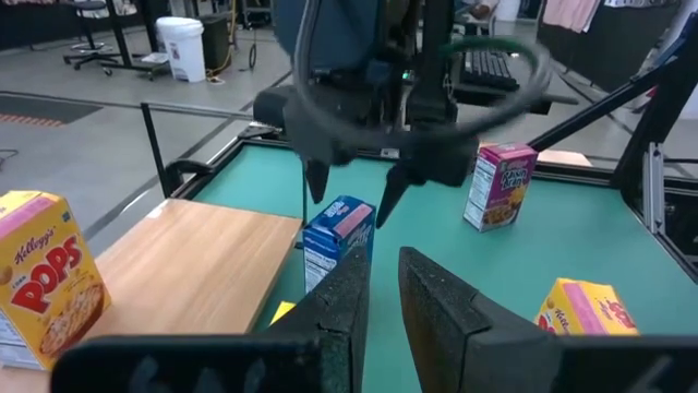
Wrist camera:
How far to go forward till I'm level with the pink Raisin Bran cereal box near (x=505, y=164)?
366 mm

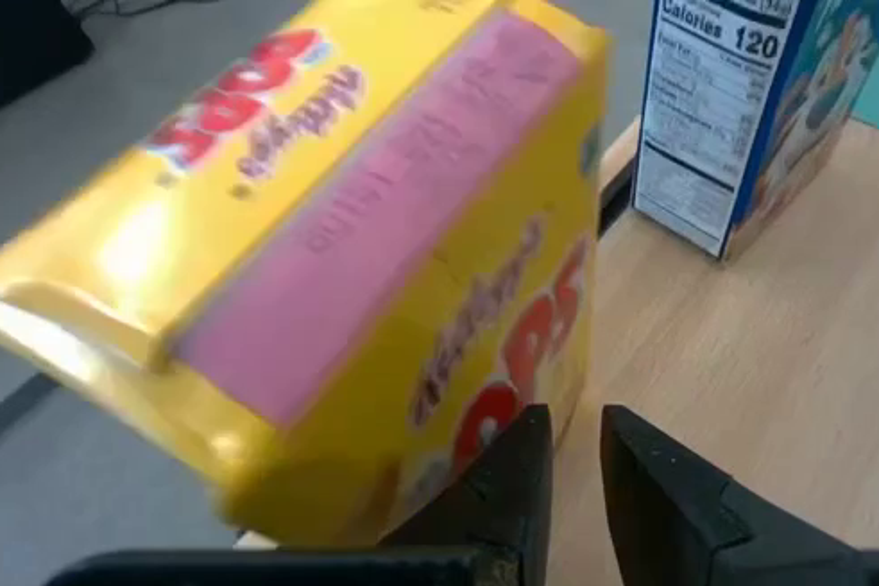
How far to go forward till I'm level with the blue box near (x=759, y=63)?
54 mm

